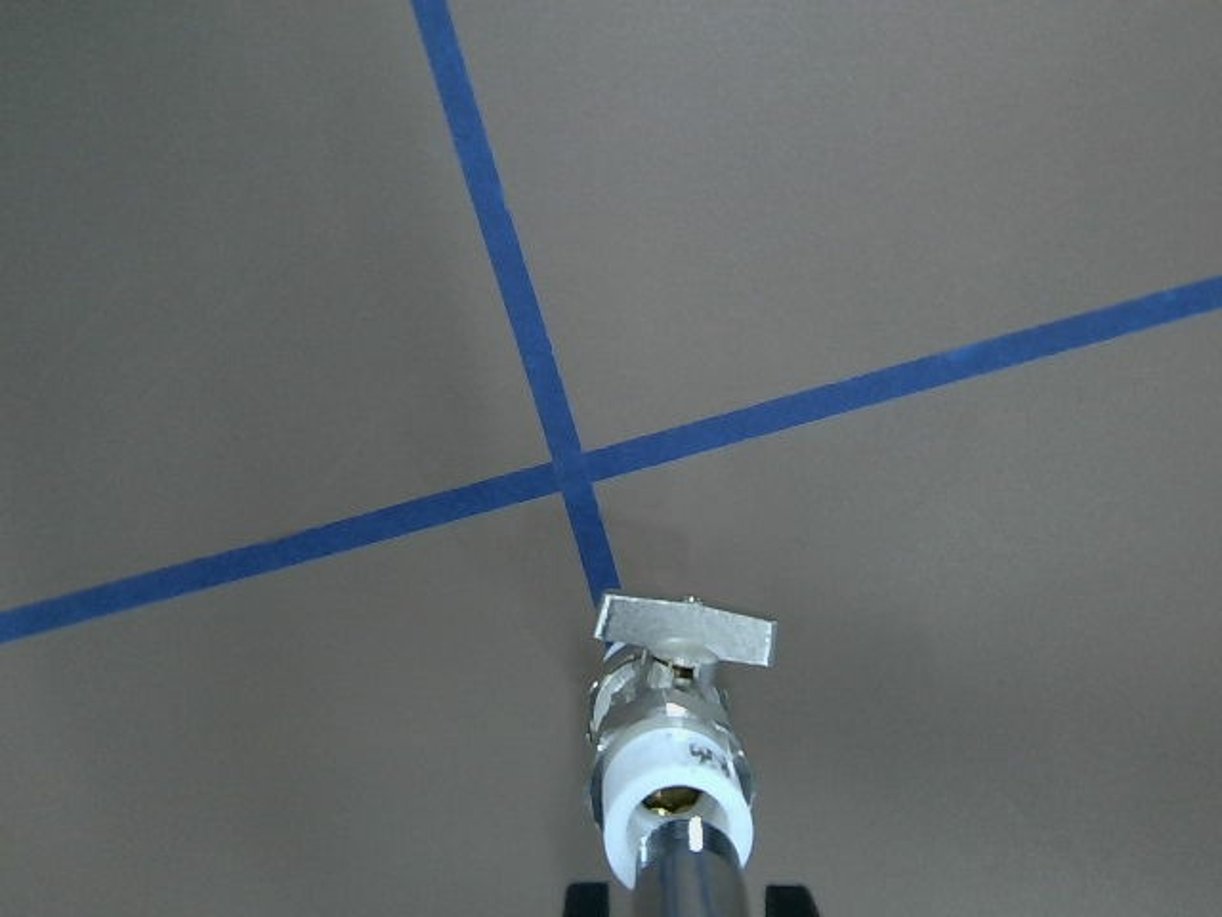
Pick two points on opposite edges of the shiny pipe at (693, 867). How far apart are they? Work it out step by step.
Real size ≈ 2.0 cm
Endpoints: (638, 867), (739, 867)
Size in pixels = 739 − 638 = 101 px
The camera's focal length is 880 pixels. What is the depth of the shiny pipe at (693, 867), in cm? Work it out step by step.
Depth = focal length × real size ÷ size in pixels = 880 × 2.0 ÷ 101 = 17.4 cm
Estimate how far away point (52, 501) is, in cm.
28.0
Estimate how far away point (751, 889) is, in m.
0.30
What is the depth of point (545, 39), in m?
0.26
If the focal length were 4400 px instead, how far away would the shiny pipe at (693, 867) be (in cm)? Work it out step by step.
Depth = focal length × real size ÷ size in pixels = 4400 × 2.0 ÷ 101 = 87.1 cm
